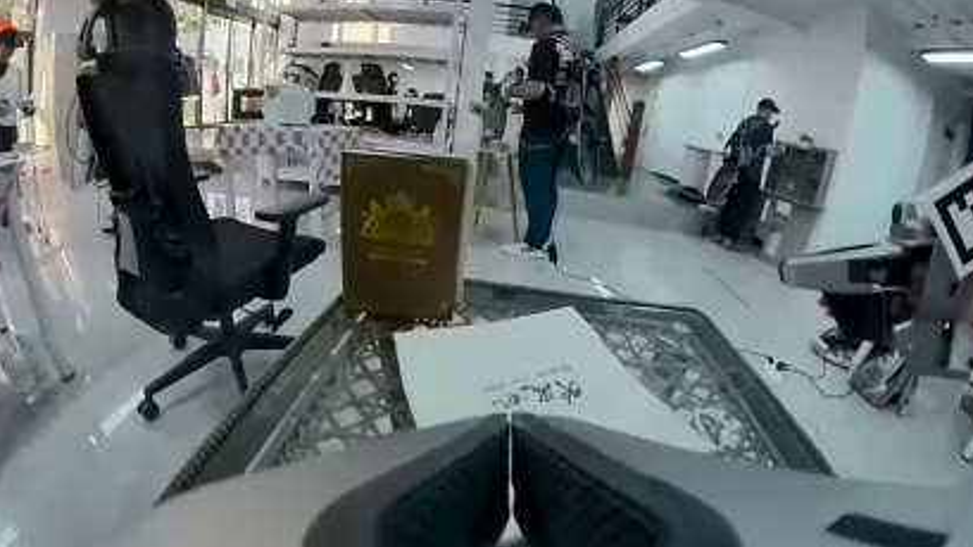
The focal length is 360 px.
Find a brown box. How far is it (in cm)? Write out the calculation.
Position in the image: (405, 236)
Edges: (341, 236), (462, 236)
Span in pixels = 462 − 341 = 121 px
Physical span ≈ 15.8 cm
Depth = focal length × physical span ÷ span in pixels = 360 × 15.8 ÷ 121 = 47.0 cm
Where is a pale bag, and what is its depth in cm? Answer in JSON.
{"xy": [536, 369], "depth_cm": 40.0}
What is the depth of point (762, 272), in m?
3.06
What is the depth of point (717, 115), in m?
4.94
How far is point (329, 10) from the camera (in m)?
3.04
